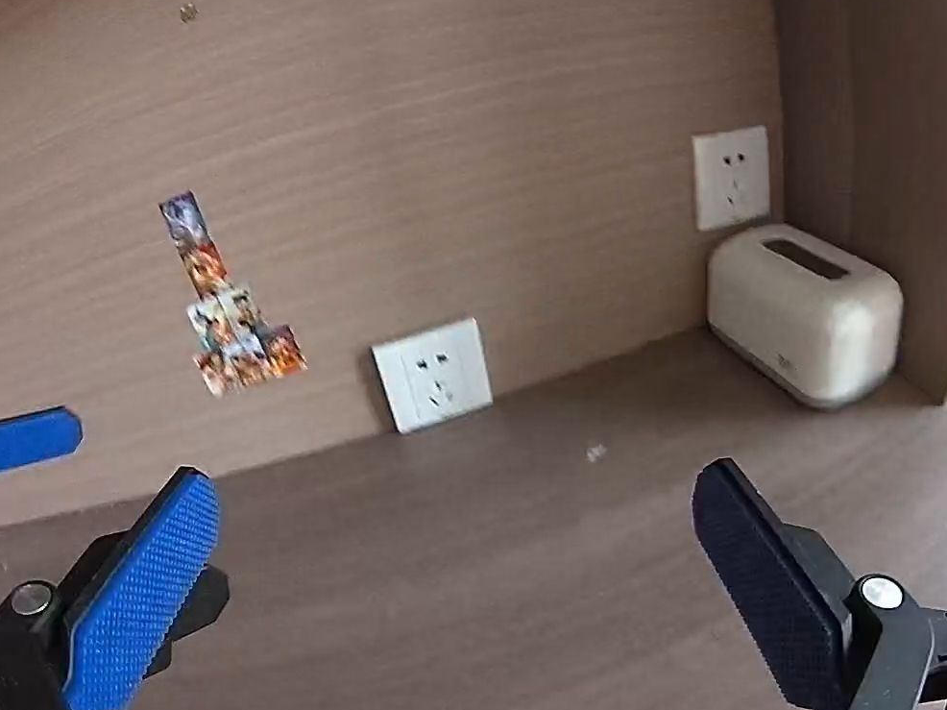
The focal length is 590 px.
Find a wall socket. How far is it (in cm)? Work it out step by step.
Location: (434, 377)
Edge pixels: (383, 391), (485, 360)
Apparent span = √((485 − 383)² + (391 − 360)²) = 107 px
Real span ≈ 8.7 cm
Distance = focal length × real span ÷ apparent span = 590 × 8.7 ÷ 107 = 48.0 cm
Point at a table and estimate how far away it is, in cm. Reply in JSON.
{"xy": [552, 641], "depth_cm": 29.0}
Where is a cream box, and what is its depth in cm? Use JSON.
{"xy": [802, 314], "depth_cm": 38.5}
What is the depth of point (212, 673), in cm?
29.6
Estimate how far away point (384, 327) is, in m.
0.459
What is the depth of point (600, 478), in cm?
39.7
